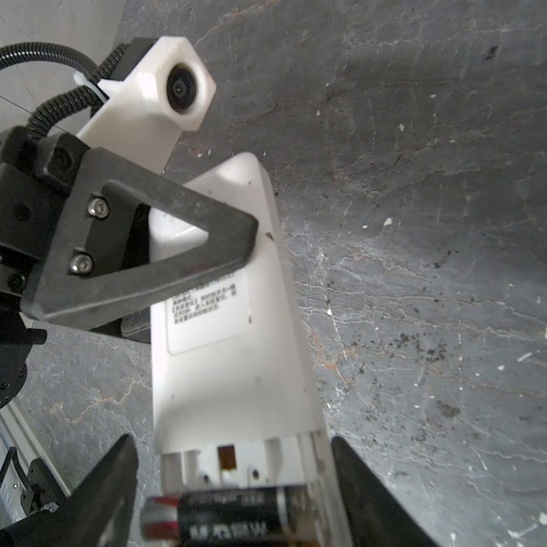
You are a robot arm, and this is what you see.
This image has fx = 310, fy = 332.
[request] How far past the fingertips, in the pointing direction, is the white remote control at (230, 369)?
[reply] About 0.6 centimeters along the axis.
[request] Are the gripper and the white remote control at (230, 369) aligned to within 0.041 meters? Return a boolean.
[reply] true
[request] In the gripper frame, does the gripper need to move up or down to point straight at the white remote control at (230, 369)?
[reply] You'd move up.
